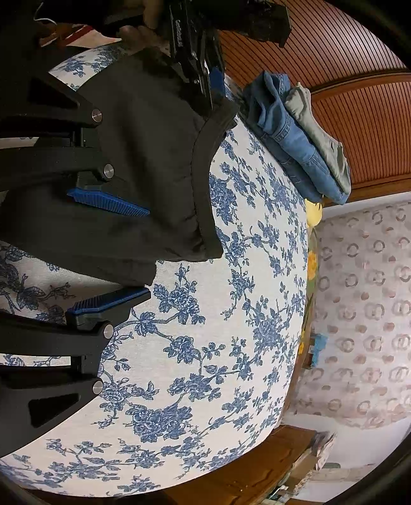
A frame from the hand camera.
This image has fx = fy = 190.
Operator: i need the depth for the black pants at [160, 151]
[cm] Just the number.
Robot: 13.0
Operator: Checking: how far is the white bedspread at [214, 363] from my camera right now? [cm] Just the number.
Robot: 15.9
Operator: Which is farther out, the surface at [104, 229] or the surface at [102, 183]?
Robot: surface at [104, 229]
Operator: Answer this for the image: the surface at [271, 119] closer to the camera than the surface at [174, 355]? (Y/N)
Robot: N
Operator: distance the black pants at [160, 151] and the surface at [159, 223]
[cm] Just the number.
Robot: 5.6
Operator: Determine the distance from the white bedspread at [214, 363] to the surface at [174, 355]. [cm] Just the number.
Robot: 4.8
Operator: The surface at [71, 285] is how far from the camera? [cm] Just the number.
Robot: 9.5
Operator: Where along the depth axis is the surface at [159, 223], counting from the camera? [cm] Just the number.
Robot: 12.9
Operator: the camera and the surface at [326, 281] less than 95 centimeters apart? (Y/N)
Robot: N
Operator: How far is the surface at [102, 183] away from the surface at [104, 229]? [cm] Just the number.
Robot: 3.9
